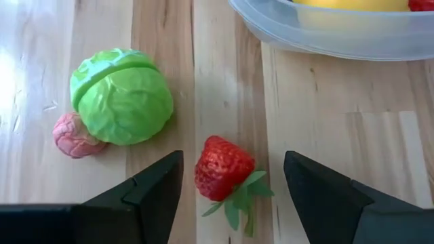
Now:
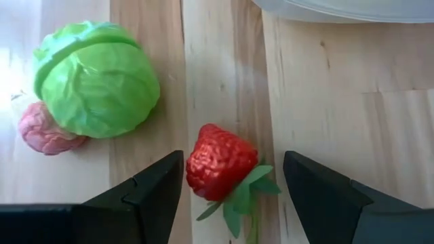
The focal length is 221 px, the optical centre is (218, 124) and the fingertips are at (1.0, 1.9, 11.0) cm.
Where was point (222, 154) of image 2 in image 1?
[225, 161]
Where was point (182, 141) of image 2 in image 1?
[189, 149]
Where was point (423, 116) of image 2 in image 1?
[395, 134]
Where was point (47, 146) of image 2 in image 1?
[74, 150]
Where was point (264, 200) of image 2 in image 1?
[259, 201]
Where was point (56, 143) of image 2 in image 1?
[82, 148]
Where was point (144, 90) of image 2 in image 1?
[162, 106]
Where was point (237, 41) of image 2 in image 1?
[239, 65]
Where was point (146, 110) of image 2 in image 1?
[162, 123]
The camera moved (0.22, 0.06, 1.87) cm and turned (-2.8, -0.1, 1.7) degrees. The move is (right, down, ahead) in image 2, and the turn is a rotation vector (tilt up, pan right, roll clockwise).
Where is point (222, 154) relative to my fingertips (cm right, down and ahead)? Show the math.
In image 1: (225, 161)
Lens distortion: small
Without the rotation = (225, 161) rotated by (2.8, 0.1, -1.7) degrees = (226, 150)
Shift in x = 226 - 222 = 4 px, too small to triangulate
Depth by eye: about 8.3 cm
Right of the camera = (x - centre x) * depth / focal length = (222 - 218) * 8.3 / 221 = 0.2 cm
Down from the camera = (y - centre y) * depth / focal length = (154 - 124) * 8.3 / 221 = 1.1 cm
From the fingertips = (right, down, depth) - fingertips = (0.2, 1.1, 8.3) - (1.0, 1.9, 11.0) = (-0.8, -0.8, -2.7) cm
Between the fingers? maybe
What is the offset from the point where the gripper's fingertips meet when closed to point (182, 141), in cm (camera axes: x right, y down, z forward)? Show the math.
In image 1: (189, 149)
Lens distortion: small
Without the rotation = (189, 149) rotated by (2.8, 0.1, -1.7) degrees = (190, 139)
Shift in x = 190 - 182 = 8 px, too small to triangulate
Depth by eye: about 11.3 cm
Right of the camera = (x - centre x) * depth / focal length = (182 - 218) * 11.3 / 221 = -1.8 cm
Down from the camera = (y - centre y) * depth / focal length = (141 - 124) * 11.3 / 221 = 0.9 cm
From the fingertips = (right, down, depth) - fingertips = (-1.8, 0.9, 11.3) - (1.0, 1.9, 11.0) = (-2.8, -1.0, 0.3) cm
Between the fingers? maybe
